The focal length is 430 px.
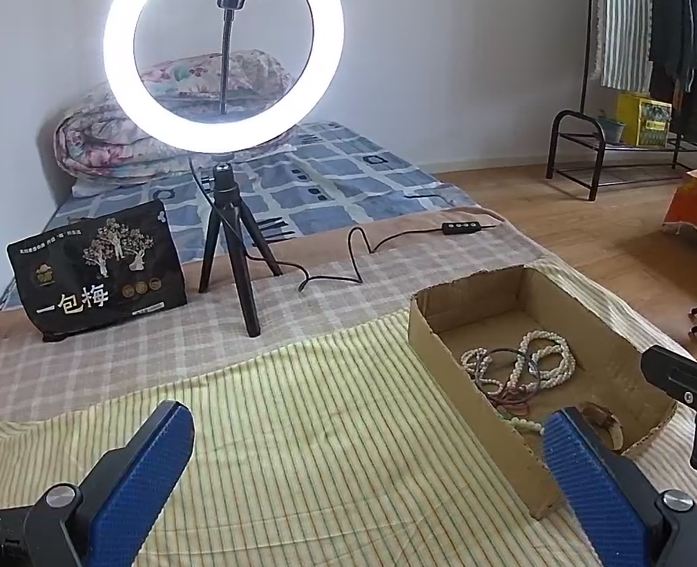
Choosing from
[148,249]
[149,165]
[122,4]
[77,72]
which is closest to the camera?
[122,4]

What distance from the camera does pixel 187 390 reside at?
1.387 feet

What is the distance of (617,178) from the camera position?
197.4 centimetres

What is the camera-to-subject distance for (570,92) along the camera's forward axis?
6.584 ft

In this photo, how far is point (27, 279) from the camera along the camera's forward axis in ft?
1.475

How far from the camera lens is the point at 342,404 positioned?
0.404 m

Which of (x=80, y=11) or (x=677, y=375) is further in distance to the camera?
(x=80, y=11)

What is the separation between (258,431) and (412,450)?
0.143 meters

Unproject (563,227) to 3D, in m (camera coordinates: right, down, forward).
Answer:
(0.831, -0.218, 1.497)

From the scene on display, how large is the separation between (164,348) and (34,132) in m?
0.887

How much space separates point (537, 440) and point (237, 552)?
0.897 ft

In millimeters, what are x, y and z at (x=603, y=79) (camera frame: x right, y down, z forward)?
(1185, -962, 1571)

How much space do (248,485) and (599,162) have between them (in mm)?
1933

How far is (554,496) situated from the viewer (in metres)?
0.259

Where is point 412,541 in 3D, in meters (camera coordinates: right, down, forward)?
(0.047, 0.195, 0.278)

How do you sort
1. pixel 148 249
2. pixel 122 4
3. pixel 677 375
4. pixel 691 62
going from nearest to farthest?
pixel 677 375 → pixel 122 4 → pixel 148 249 → pixel 691 62

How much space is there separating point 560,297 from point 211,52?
152.8 centimetres

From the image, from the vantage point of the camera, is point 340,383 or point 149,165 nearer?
point 340,383

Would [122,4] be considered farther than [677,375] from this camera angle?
Yes

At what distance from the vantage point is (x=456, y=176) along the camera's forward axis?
1.993 meters

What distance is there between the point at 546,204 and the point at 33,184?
6.165 ft

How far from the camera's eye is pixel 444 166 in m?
2.019

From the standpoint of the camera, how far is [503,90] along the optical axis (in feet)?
6.223
